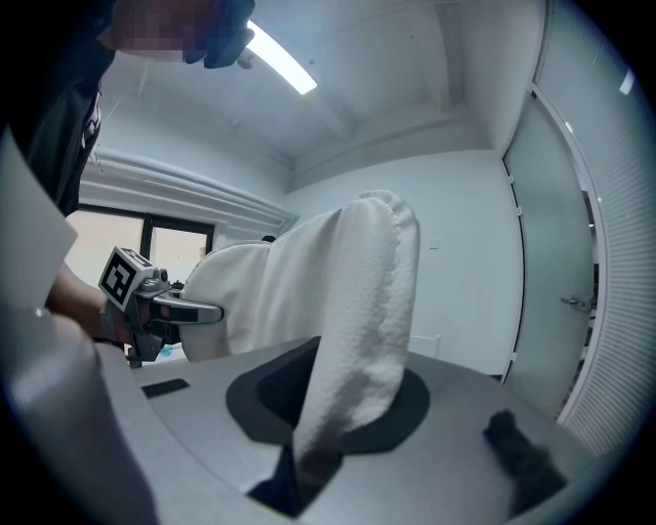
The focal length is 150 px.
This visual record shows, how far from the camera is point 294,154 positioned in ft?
8.766

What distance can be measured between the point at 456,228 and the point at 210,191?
9.096ft

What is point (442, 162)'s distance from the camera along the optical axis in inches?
54.19

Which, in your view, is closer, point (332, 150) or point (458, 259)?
point (458, 259)

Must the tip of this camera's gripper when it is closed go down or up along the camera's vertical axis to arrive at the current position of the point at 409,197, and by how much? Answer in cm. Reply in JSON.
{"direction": "up", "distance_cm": 80.7}

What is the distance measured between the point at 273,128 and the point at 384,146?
1.819 m

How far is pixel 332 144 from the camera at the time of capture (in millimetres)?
2348

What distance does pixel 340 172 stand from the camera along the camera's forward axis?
88.56 inches

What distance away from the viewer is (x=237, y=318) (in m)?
0.183

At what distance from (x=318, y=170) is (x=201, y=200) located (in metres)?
1.910

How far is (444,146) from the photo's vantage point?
145.1 cm

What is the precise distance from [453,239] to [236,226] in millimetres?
2877

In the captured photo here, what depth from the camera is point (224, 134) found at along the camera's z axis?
170.0 cm

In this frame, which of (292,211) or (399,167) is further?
(292,211)

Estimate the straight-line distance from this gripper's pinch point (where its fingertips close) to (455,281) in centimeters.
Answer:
177.0

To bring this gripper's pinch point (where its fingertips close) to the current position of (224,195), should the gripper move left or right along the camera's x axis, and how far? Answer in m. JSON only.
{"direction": "left", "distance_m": 1.290}

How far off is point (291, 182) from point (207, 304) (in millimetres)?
3176

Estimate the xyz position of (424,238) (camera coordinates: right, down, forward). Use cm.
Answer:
(103.8, -25.6, 150.7)

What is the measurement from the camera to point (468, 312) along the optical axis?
47.35 inches

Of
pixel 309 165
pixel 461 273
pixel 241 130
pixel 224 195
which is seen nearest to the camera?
pixel 461 273

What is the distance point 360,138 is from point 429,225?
1.794 meters

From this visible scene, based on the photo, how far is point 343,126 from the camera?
1.935 meters

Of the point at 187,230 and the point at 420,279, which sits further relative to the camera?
the point at 187,230

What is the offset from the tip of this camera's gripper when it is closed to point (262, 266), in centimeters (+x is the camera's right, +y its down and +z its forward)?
(-8.5, -4.7, 10.0)

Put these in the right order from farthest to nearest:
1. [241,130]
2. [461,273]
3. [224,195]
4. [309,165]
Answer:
[309,165], [241,130], [224,195], [461,273]

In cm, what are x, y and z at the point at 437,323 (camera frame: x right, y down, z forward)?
(114.4, 65.1, 137.7)

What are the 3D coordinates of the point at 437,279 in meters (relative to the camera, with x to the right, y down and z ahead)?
(1.127, 0.181, 1.414)
